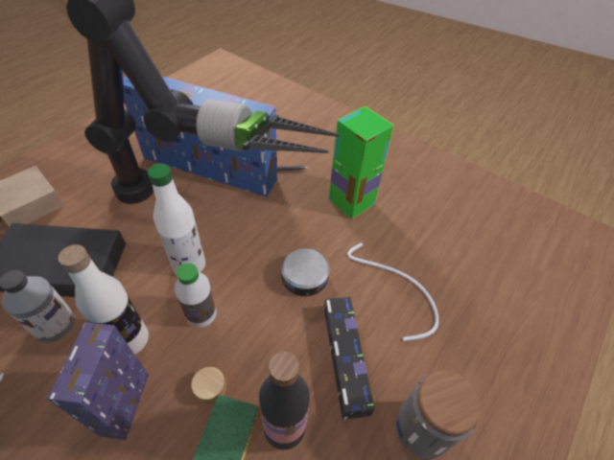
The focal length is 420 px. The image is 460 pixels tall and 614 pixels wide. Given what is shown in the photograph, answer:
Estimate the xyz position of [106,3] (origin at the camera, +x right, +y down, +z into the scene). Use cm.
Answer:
(-26.4, -29.8, 54.9)

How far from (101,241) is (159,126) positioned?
233 mm

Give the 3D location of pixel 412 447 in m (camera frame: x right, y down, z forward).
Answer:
(0.141, 0.292, 0.563)

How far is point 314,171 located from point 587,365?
0.62 meters

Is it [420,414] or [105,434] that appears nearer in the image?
[420,414]

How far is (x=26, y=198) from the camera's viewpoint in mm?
792

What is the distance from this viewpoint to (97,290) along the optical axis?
0.53 m

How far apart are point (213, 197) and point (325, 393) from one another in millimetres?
456

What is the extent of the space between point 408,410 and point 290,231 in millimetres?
402

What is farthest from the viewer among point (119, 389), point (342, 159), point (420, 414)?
point (342, 159)

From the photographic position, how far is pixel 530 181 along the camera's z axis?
2020 millimetres

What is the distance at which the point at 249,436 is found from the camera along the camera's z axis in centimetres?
57.6

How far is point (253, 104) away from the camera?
0.77 meters

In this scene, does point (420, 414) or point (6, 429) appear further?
point (6, 429)

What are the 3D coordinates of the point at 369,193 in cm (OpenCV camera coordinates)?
(12.5, -7.3, 83.1)

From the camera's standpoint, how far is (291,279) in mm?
714

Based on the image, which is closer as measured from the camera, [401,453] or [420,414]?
[420,414]

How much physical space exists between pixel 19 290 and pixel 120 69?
356 mm

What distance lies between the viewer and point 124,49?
596 millimetres

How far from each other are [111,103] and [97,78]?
4.8 cm

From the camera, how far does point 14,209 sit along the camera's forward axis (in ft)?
2.55

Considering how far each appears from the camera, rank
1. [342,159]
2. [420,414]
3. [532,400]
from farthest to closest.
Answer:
[342,159], [532,400], [420,414]

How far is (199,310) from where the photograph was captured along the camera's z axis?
0.65 meters
